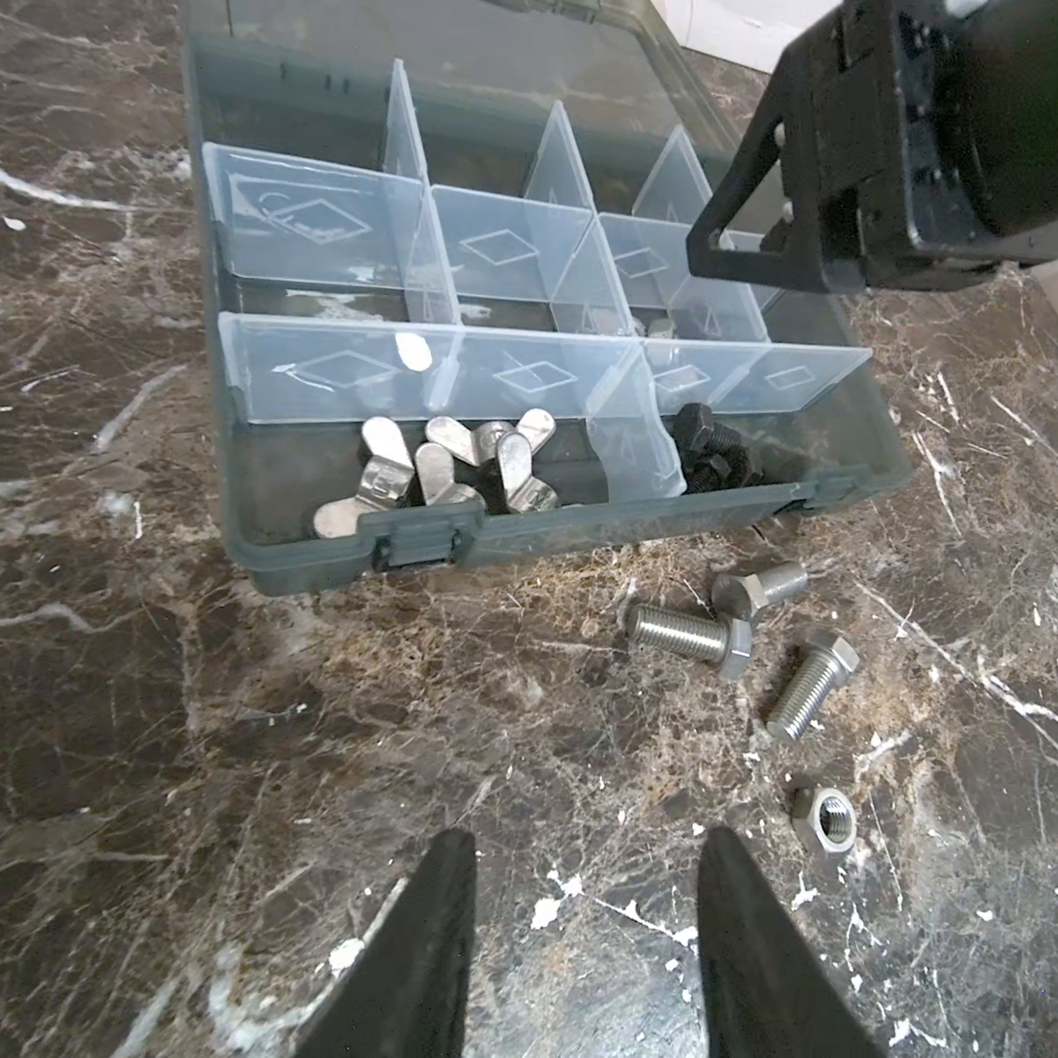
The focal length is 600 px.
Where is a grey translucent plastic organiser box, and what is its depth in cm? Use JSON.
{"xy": [324, 226], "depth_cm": 22.9}
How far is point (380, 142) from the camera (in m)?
0.269
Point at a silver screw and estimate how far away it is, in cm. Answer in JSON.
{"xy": [830, 659], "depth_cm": 26.9}
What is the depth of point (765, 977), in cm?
6.6
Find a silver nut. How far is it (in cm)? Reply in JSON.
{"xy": [823, 817], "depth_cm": 25.7}
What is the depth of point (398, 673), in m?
0.213
